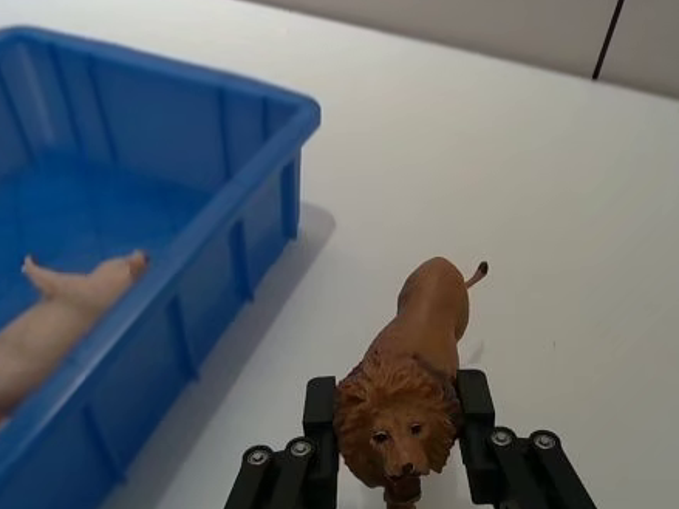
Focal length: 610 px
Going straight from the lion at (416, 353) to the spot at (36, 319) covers 0.149 m.
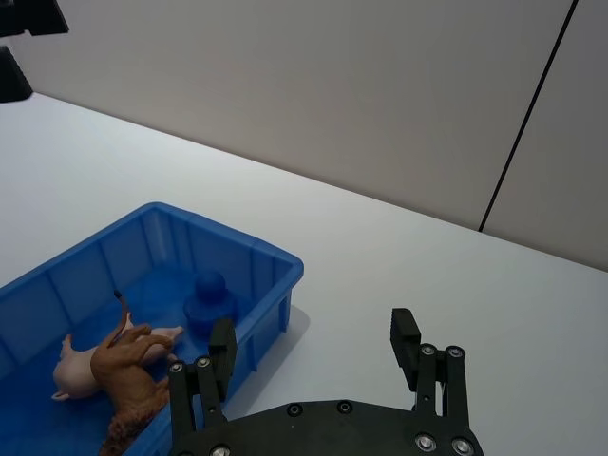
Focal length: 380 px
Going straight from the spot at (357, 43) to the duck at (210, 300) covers 0.344 m.
